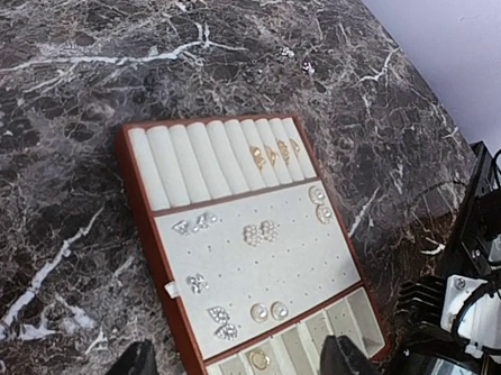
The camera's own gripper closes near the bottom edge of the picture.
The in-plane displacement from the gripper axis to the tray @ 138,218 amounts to 60 mm to the left and 43 mm down.
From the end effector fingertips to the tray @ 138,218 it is 150 mm.
